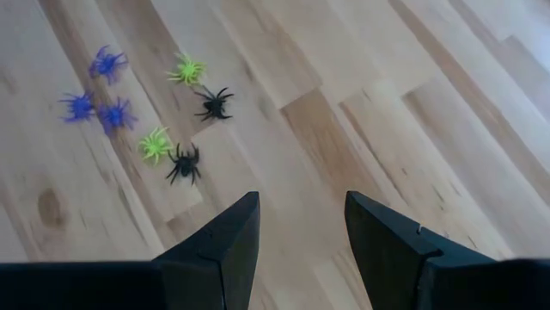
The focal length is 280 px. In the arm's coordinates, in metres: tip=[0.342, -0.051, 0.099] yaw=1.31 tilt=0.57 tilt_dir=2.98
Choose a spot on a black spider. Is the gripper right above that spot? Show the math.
Black spider: at (186, 162)
Going straight down, the gripper lands at: (303, 207)
Error right in the picture ≈ -0.094 m
Error up in the picture ≈ 0.035 m
Picture right, in the arm's axes = (cos(yaw), sin(yaw)) = (cos(1.31), sin(1.31)) = (0.258, 0.966)
Picture up, in the arm's axes = (-sin(yaw), cos(yaw)) = (-0.966, 0.258)
Move = error right × picture right + error up × picture up = -0.094 × (0.258, 0.966) + 0.035 × (-0.966, 0.258) = (-0.058, -0.082) m
New position = tip + move = (0.342, -0.051) + (-0.058, -0.082) = (0.284, -0.133) m
Length of the move = √((-0.058)² + (-0.082)²) = 0.100 m
Lined up (within 0.02 m)? 0.100 ≥ 0.02, so no
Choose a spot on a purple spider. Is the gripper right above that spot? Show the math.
Purple spider: at (106, 64)
Going straight down, the gripper lands at: (303, 207)
Error right in the picture ≈ -0.171 m
Error up in the picture ≈ 0.121 m
Picture right, in the arm's axes = (cos(yaw), sin(yaw)) = (cos(1.31), sin(1.31)) = (0.258, 0.966)
Picture up, in the arm's axes = (-sin(yaw), cos(yaw)) = (-0.966, 0.258)
Move = error right × picture right + error up × picture up = -0.171 × (0.258, 0.966) + 0.121 × (-0.966, 0.258) = (-0.161, -0.134) m
New position = tip + move = (0.342, -0.051) + (-0.161, -0.134) = (0.181, -0.185) m
Length of the move = √((-0.161)² + (-0.134)²) = 0.209 m
Lined up (within 0.02 m)? 0.209 ≥ 0.02, so no
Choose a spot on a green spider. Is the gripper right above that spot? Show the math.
Green spider: at (192, 68)
Going straight down, the gripper lands at: (303, 207)
Error right in the picture ≈ -0.094 m
Error up in the picture ≈ 0.116 m
Picture right, in the arm's axes = (cos(yaw), sin(yaw)) = (cos(1.31), sin(1.31)) = (0.258, 0.966)
Picture up, in the arm's axes = (-sin(yaw), cos(yaw)) = (-0.966, 0.258)
Move = error right × picture right + error up × picture up = -0.094 × (0.258, 0.966) + 0.116 × (-0.966, 0.258) = (-0.136, -0.061) m
New position = tip + move = (0.342, -0.051) + (-0.136, -0.061) = (0.206, -0.112) m
Length of the move = √((-0.136)² + (-0.061)²) = 0.149 m
Lined up (within 0.02 m)? 0.149 ≥ 0.02, so no
